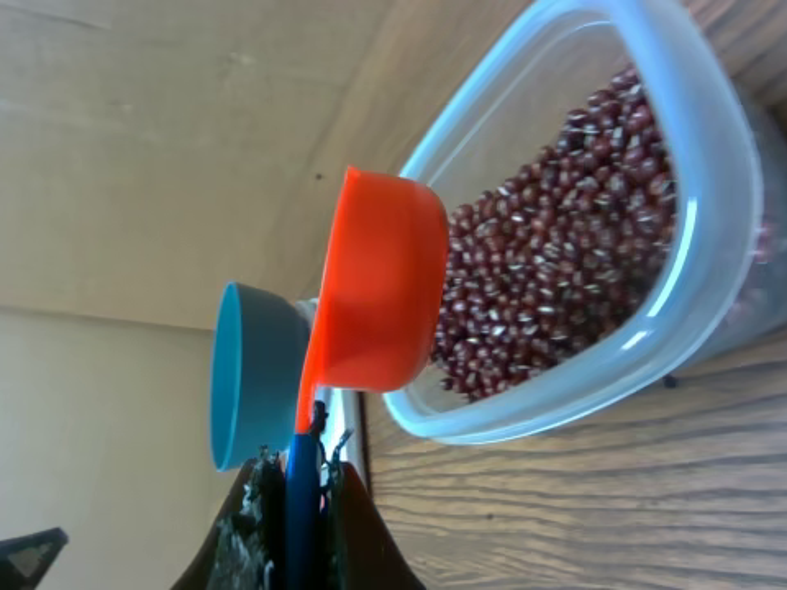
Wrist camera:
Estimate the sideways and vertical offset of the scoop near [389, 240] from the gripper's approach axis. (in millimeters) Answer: Shift 17 mm right and 30 mm up.
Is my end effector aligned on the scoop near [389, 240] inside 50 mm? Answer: Yes.
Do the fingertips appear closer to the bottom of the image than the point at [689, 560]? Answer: No.
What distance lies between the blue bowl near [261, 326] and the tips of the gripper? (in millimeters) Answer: 329 mm.
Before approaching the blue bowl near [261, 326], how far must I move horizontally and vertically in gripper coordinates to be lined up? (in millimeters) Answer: Go 46 mm left and 128 mm down.
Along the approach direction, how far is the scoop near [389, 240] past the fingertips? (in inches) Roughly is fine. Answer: The scoop near [389, 240]: 2 in.
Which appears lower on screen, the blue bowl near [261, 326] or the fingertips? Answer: In the image, the fingertips appear lower than the blue bowl near [261, 326].
